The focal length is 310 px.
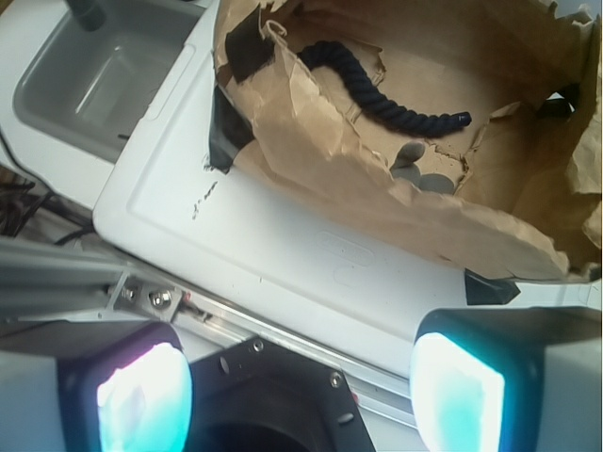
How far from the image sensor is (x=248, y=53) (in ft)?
0.47

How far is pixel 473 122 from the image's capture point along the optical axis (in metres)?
0.26

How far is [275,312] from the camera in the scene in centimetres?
23.6

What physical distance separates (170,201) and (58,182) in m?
0.12

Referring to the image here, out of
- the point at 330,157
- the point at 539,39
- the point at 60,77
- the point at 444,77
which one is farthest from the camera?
the point at 60,77

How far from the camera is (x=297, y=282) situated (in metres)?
0.24

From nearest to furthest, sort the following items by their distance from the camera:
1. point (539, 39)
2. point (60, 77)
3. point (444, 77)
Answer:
1. point (539, 39)
2. point (444, 77)
3. point (60, 77)

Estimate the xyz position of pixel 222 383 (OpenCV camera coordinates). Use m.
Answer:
(-0.045, 0.108, 0.215)

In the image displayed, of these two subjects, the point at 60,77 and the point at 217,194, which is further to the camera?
the point at 60,77

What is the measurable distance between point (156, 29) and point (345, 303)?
35.3cm

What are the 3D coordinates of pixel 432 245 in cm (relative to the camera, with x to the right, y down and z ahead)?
(9.7, 1.0, 20.4)

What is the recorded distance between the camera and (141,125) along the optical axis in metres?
0.26

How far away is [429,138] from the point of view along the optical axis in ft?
0.85

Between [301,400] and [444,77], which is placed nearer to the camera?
[301,400]

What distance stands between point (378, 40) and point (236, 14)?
17.1 centimetres

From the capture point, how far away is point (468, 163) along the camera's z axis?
0.25 metres

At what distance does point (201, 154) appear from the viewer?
0.855 feet

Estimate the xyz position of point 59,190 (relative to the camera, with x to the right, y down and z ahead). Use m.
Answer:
(-0.207, -0.037, 0.272)

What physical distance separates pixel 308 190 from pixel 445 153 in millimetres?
150

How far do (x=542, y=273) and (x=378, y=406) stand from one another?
148 millimetres

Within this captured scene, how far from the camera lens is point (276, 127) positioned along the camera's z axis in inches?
5.73

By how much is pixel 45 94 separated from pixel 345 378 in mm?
405

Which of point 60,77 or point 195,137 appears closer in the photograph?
point 195,137
